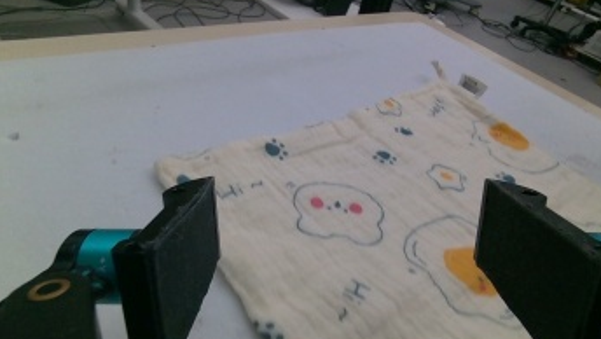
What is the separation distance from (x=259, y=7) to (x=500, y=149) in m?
2.193

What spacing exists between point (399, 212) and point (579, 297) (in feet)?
0.566

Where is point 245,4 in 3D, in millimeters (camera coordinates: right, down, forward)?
(-322, -972, 2264)

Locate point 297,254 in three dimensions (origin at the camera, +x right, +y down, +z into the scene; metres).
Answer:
(-0.001, 0.044, 0.196)

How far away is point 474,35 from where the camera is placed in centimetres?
281.3

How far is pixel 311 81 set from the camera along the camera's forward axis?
1.141 ft

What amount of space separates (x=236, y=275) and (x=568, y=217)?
245 mm

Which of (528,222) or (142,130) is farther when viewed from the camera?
(142,130)

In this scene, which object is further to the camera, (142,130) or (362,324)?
(142,130)

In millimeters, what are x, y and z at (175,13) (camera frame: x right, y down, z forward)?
(-634, -795, 1961)

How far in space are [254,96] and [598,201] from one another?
289mm

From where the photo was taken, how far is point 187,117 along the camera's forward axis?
0.267m

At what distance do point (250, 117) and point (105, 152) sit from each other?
0.101m

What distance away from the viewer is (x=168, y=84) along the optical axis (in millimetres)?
295

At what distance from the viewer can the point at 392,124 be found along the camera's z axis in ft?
1.050

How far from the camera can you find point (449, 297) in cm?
19.3

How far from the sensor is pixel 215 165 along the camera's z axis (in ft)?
0.771

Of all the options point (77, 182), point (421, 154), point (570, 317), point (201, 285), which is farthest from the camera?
point (421, 154)

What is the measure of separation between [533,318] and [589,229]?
0.805 feet

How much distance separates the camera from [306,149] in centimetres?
26.6

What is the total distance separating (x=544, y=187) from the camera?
29.4 centimetres

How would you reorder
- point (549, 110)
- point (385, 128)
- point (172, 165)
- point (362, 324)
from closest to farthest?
point (362, 324), point (172, 165), point (385, 128), point (549, 110)

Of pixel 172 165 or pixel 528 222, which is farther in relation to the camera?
pixel 172 165
